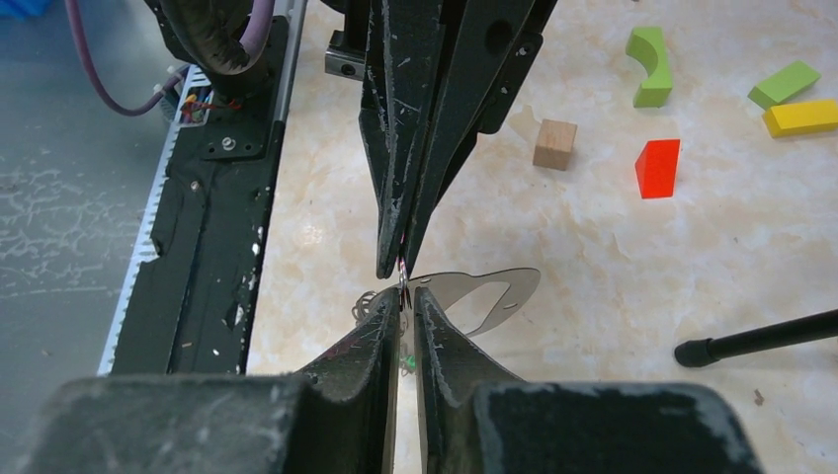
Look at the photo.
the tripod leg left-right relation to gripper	Right.
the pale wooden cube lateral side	Right.
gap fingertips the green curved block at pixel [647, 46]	39cm.
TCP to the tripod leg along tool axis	5cm.
